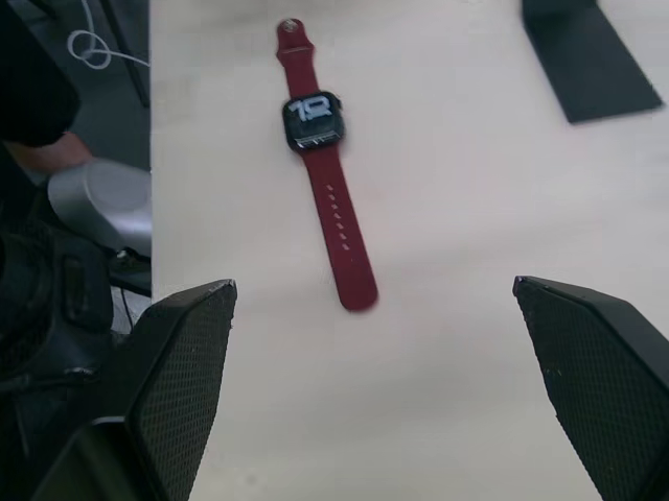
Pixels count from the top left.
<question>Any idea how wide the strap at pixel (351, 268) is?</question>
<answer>2.0 cm</answer>
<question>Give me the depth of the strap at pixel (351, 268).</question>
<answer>22.5 cm</answer>
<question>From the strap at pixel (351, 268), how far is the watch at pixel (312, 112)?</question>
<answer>10.2 cm</answer>
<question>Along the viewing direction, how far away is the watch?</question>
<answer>25.3 cm</answer>
